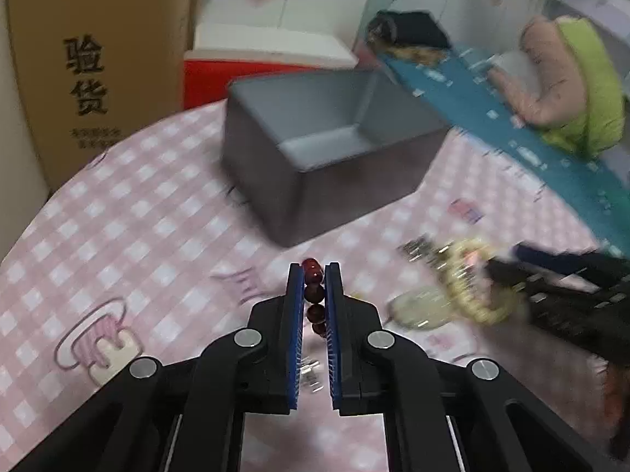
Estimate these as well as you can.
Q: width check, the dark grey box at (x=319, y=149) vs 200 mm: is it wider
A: Nope
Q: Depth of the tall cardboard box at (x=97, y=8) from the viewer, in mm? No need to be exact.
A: 547
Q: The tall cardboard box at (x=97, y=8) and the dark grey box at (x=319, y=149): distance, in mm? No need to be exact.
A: 654
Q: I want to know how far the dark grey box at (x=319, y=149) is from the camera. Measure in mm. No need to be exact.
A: 291
